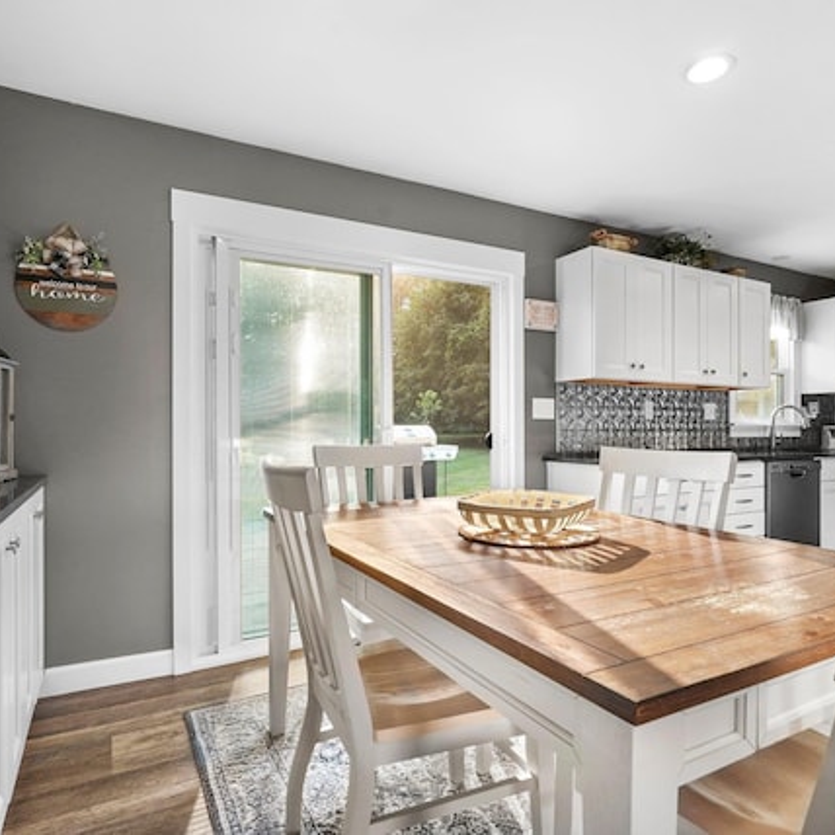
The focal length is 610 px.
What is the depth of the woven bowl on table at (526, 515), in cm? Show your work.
Edges: (457, 502), (591, 510)
Physical span ≈ 34.2 cm
Apparent span = √((591 − 457)² + (510 − 502)²) = 134 px
Depth = focal length × physical span / apparent span = 610 × 34.2 / 134 = 155.7 cm
